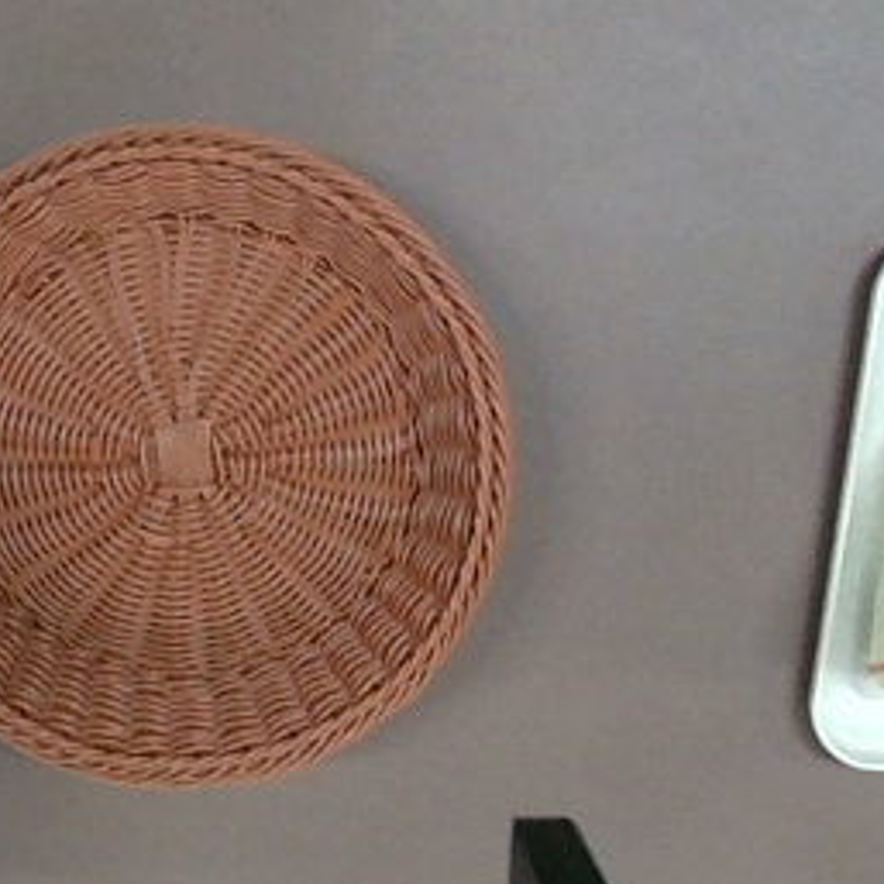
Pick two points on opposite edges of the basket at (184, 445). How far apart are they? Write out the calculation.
True size: about 29.1 cm
Edge pixels: (175, 128), (175, 785)
Apparent size = 785 - 128 = 657 px
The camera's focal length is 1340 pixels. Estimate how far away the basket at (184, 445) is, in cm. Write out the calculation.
Depth = focal length * true size / apparent size = 1340 * 29.1 / 657 = 59.4 cm
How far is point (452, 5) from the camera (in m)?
0.60
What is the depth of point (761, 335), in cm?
62.9
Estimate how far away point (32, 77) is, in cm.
60.6
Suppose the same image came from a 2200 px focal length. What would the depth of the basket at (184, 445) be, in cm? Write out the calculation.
Depth = focal length * true size / apparent size = 2200 * 29.1 / 657 = 97.4 cm
